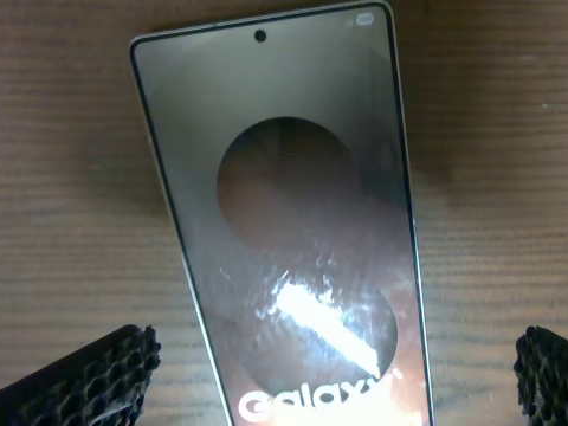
Compute the lateral displacement of the phone at (271, 95) from the center of the fingertips. Use metres. -> 0.018 m to the left.
how far do the fingers have to go forward to get to the phone at (271, 95)
Use metres. -> 0.045 m.
How much up-down offset separates the phone at (271, 95) from the TCP's approach line in the tool frame? Use metres. -> 0.054 m up.
